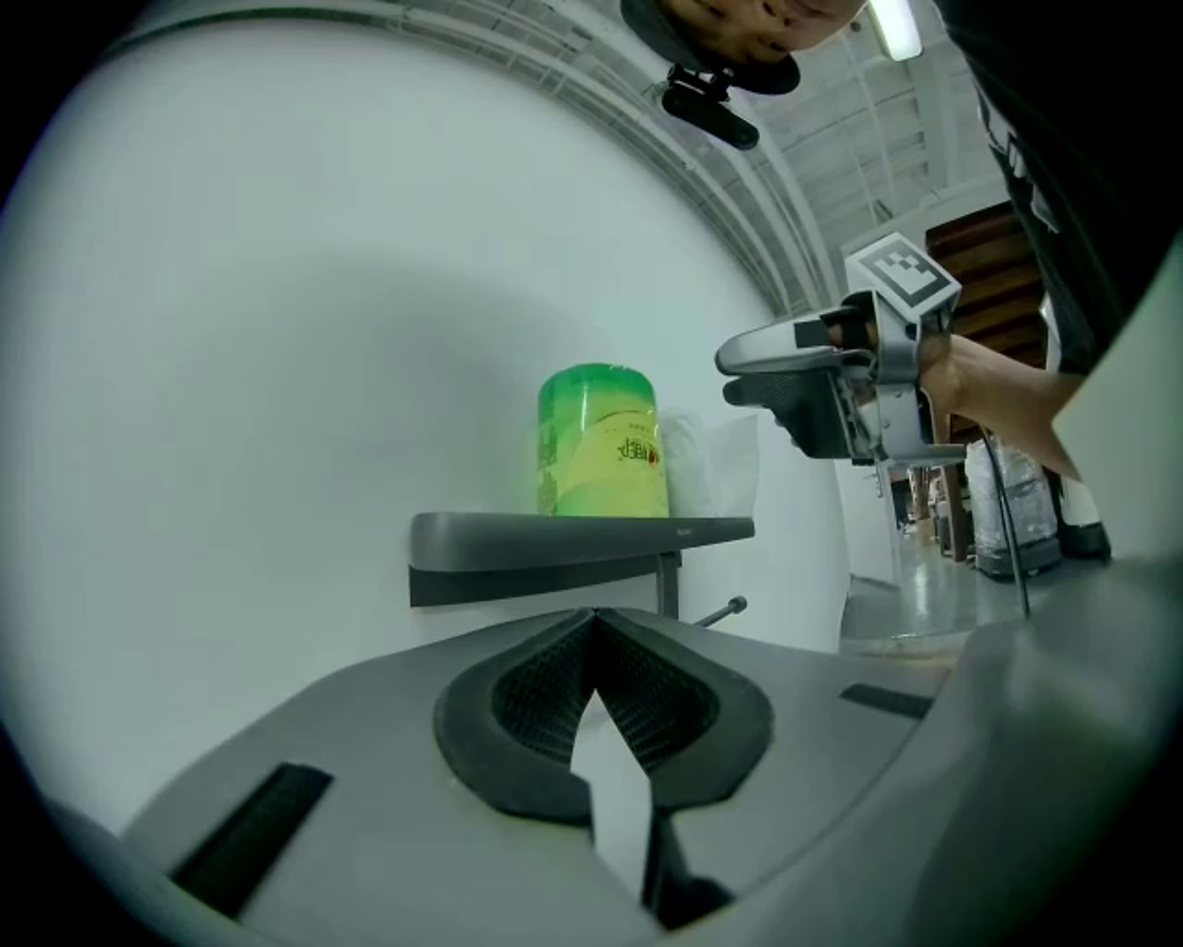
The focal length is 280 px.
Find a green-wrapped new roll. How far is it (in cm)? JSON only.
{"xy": [601, 465], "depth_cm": 15.6}
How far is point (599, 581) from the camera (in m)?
0.235
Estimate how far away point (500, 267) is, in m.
0.238
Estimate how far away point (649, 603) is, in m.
0.270
